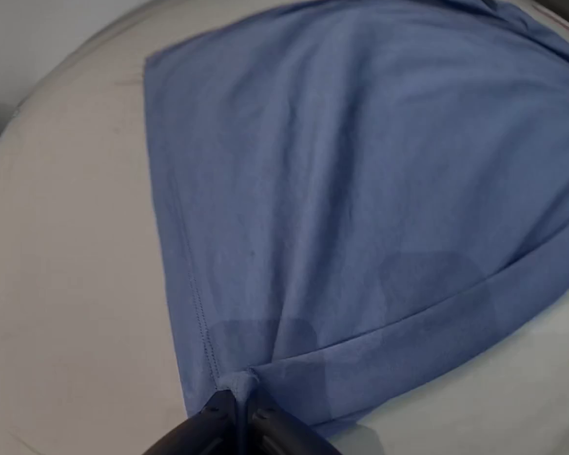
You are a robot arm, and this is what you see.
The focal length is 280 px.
Of the surface at (90, 289) and the surface at (118, 398), the more remote from the camera is the surface at (90, 289).
Measured from the camera, the surface at (300, 295) is 5.0 in away.
In this image, the depth of the surface at (136, 310) is roughly 5.5 in.
The distance from the camera to the surface at (237, 346) comes out to 4.6 in.
The segment joining the surface at (118, 398) and the surface at (300, 295) has a length of 4.6 in.
Relative to the camera, the surface at (143, 387) sits at a depth of 4.5 in.
The estimated distance from the surface at (143, 387) to the surface at (237, 346) is 2.3 in.
The camera sees the surface at (169, 369) at a depth of 4.7 in.
